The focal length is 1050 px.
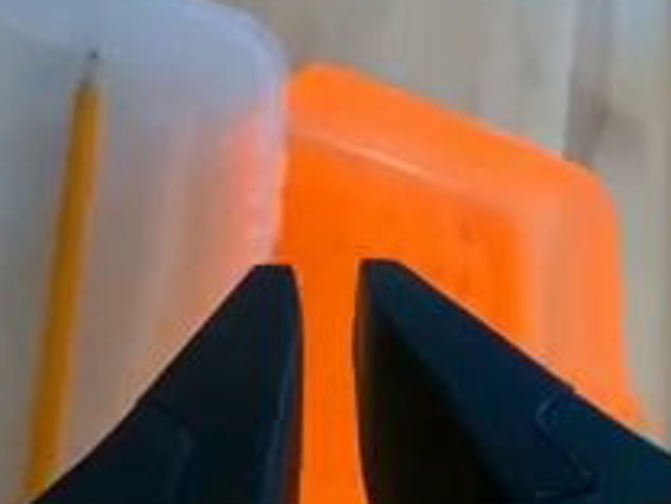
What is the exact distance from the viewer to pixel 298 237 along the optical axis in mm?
315

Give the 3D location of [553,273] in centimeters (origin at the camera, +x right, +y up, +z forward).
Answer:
(7.0, -0.6, 36.0)

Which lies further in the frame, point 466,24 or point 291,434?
point 466,24

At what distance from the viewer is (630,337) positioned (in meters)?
0.403

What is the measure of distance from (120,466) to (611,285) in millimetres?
301

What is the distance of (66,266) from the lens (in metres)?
0.269

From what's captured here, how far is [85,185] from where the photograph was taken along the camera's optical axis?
0.276 m

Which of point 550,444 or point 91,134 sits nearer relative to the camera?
point 550,444

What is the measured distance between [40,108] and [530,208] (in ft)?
0.557

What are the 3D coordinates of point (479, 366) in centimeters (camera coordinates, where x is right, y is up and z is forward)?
(1.0, -0.8, 8.2)

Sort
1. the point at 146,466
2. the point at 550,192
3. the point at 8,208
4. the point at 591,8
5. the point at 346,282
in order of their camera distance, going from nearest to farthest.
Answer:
the point at 146,466 < the point at 8,208 < the point at 346,282 < the point at 550,192 < the point at 591,8

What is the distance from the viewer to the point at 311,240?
31.8 cm

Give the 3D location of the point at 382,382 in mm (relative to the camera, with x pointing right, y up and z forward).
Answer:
(4, -10, 89)

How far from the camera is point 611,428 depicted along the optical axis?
2.85 inches

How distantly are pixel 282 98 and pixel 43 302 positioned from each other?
0.083 meters

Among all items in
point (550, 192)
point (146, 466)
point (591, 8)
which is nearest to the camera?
point (146, 466)

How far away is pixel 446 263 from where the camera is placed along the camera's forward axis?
1.144 feet

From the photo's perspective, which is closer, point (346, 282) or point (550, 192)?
point (346, 282)

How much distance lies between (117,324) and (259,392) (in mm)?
206

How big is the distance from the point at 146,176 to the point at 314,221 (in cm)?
5.6

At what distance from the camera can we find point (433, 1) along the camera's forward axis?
0.383 meters

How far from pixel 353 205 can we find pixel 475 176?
0.047 metres

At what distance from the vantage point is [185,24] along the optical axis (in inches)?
10.92
